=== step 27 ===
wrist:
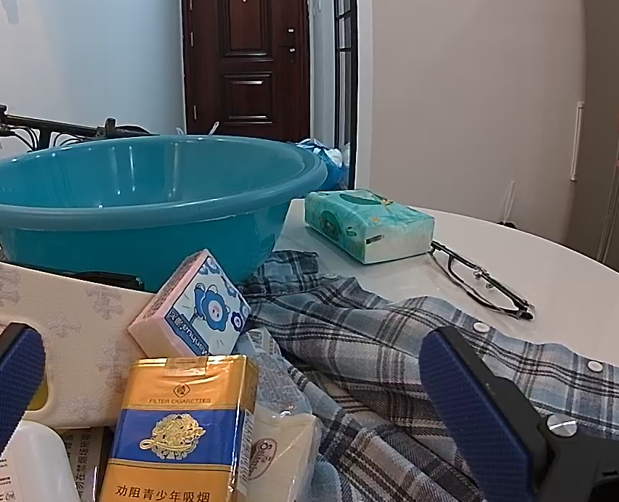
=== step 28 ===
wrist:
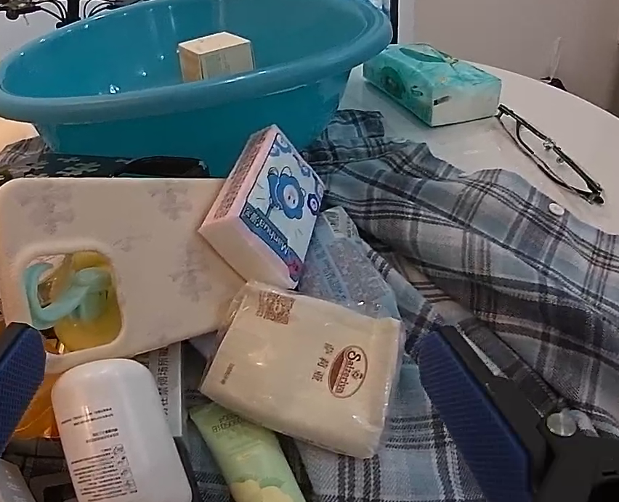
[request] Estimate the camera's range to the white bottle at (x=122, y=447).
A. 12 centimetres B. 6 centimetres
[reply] A.
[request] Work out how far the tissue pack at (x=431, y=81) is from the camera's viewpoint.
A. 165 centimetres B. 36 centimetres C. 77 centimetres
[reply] B.
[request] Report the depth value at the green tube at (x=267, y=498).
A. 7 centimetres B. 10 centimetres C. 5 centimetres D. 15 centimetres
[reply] D.
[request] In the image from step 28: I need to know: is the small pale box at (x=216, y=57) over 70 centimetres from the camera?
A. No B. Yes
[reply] A.
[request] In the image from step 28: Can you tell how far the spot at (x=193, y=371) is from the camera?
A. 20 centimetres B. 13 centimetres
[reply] A.
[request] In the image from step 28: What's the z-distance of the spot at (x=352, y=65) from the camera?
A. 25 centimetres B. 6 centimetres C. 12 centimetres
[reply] A.
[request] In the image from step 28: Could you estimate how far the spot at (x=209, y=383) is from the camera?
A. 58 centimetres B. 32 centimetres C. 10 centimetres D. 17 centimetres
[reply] D.
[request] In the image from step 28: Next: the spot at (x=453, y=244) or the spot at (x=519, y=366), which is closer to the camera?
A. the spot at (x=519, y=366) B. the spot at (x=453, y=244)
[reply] A.
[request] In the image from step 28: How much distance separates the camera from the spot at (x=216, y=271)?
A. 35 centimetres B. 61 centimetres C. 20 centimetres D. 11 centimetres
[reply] C.
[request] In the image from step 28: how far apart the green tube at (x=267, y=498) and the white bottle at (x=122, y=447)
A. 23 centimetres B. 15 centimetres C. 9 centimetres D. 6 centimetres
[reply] D.
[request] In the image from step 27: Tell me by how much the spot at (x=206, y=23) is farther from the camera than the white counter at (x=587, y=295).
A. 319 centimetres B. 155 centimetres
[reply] A.
